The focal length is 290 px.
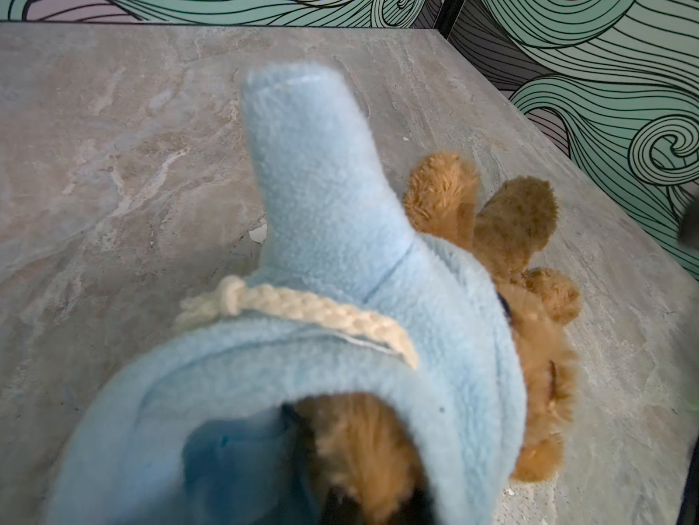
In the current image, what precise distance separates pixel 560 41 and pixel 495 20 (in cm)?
14.5

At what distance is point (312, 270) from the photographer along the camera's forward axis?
2.63 inches

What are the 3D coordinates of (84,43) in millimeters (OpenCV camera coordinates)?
(-277, -215, 335)

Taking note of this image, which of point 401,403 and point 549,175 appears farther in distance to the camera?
point 549,175

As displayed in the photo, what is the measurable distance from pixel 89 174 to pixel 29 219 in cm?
5.2

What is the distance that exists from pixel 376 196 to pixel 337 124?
0.02 meters

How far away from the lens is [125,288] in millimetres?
221

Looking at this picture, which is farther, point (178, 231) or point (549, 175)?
point (549, 175)

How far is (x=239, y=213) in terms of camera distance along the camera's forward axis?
27.7 cm

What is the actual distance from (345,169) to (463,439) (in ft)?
0.20

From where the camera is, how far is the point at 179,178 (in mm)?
280

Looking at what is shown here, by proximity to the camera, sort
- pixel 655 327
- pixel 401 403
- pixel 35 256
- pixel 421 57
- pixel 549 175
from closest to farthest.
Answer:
pixel 401 403 → pixel 35 256 → pixel 655 327 → pixel 549 175 → pixel 421 57

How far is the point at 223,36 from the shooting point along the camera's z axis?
411 mm

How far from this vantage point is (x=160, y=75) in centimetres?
34.1

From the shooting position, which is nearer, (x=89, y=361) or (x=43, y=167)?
(x=89, y=361)

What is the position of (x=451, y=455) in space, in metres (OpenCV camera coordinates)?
(0.021, 0.038, 0.059)

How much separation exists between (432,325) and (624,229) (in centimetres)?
57.9

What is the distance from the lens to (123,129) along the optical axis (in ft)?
0.96

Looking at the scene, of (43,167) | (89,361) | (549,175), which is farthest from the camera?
(549,175)

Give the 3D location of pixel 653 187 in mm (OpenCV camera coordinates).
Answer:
(550, -127, 497)

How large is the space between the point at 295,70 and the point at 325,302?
0.05 metres

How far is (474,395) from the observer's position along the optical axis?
0.06 metres

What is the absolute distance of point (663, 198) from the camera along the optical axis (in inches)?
19.34
